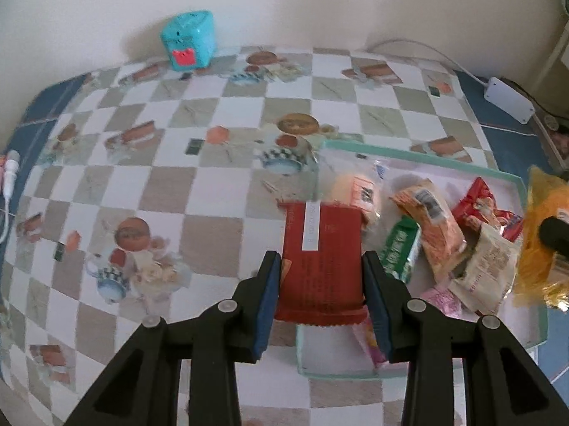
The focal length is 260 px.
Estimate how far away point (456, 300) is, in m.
0.190
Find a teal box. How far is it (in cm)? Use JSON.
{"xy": [188, 36], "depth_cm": 30.4}
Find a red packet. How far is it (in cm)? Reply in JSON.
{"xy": [320, 279], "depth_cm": 10.2}
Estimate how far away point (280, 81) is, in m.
0.363
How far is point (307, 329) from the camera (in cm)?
20.3
